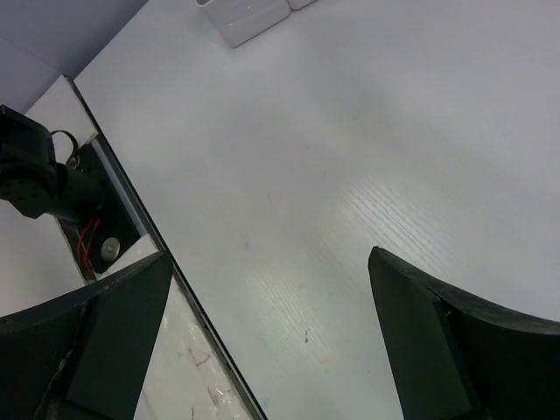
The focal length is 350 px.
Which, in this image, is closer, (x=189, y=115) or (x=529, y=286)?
(x=529, y=286)

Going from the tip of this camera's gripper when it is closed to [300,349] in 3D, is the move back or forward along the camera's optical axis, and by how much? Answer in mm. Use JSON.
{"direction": "forward", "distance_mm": 152}

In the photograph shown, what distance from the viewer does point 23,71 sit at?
0.56 m

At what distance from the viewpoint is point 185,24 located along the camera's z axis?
49.3 centimetres

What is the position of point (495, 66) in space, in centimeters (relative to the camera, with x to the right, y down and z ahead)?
(19.4, -13.3, 31.0)

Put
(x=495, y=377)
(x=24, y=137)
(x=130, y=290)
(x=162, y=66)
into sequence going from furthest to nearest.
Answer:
(x=162, y=66) > (x=24, y=137) > (x=130, y=290) > (x=495, y=377)

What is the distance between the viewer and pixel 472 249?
0.27m

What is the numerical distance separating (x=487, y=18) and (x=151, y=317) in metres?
0.39

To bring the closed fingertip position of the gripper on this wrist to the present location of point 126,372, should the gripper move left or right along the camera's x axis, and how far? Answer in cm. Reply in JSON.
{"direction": "left", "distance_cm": 4.2}

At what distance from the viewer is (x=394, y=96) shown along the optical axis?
339mm

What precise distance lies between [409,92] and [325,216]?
0.481ft

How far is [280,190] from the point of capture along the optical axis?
1.165ft

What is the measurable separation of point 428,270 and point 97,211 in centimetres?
38.9

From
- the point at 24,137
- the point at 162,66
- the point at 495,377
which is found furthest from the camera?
the point at 162,66

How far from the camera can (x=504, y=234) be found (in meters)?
0.27

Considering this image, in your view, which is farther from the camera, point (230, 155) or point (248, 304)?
point (230, 155)

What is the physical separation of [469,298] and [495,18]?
34.7 centimetres

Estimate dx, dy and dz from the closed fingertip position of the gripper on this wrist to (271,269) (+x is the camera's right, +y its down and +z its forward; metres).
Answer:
(-0.004, 0.035, 0.184)

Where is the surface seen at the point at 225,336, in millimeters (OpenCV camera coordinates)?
(-54, 119, 331)

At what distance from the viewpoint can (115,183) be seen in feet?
1.46

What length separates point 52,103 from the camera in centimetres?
55.4

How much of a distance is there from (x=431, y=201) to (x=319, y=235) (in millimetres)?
102

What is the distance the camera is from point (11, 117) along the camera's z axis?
1.108ft

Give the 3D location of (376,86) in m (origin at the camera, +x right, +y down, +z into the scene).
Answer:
(0.097, -0.128, 0.350)

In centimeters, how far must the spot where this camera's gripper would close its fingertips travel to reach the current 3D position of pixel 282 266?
18.4

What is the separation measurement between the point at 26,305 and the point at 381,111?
0.51 m

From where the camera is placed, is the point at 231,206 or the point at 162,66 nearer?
the point at 231,206
